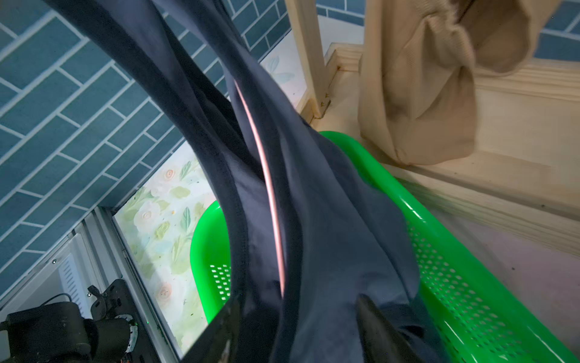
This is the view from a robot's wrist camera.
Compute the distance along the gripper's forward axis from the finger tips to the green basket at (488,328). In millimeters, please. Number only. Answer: 60
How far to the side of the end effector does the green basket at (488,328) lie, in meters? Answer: 0.191 to the right
